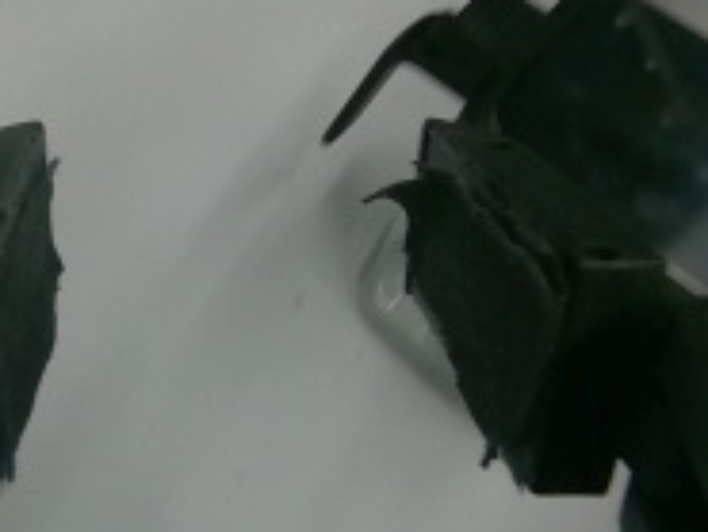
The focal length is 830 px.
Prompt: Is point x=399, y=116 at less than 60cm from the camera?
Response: yes

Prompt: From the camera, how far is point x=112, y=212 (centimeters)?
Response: Somewhere near 24.3cm.

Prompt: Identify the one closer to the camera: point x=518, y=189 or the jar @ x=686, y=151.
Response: Point x=518, y=189 is closest.

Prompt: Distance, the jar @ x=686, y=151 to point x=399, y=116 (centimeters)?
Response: Approximately 11.0cm.

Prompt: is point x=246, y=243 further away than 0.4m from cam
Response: no

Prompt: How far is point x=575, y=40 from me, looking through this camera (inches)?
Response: Somewhere near 8.3in.

